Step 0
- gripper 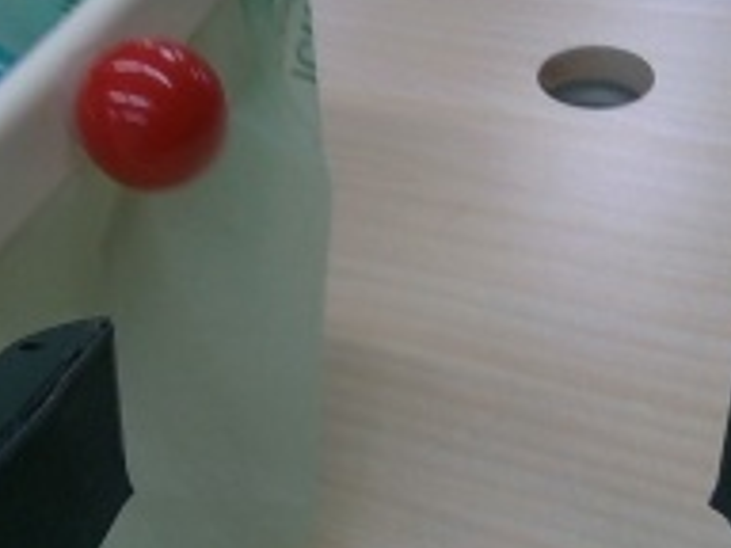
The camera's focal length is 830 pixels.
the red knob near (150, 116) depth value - 5 inches.
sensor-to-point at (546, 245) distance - 12 inches.
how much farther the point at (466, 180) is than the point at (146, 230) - 7 inches.
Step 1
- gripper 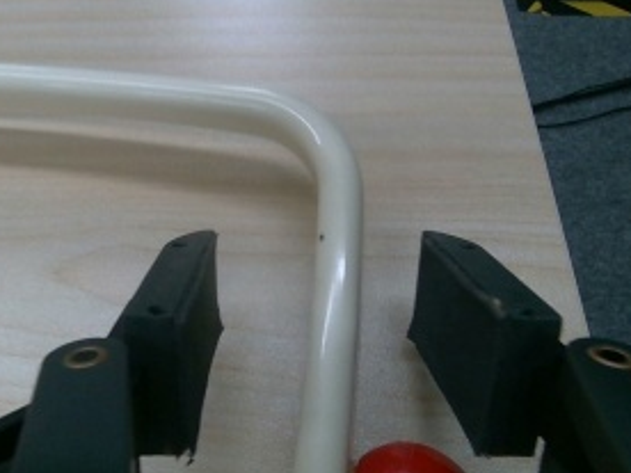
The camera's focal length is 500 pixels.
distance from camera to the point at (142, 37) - 6 inches.
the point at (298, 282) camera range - 5 inches.
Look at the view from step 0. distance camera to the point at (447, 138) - 14 inches.
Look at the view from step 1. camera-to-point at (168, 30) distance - 6 inches.
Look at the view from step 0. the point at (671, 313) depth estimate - 11 inches.
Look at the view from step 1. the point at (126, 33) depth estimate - 6 inches.
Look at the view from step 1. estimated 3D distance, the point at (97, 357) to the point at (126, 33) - 5 inches.
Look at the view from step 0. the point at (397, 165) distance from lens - 13 inches.
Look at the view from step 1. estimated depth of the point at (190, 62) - 6 inches.
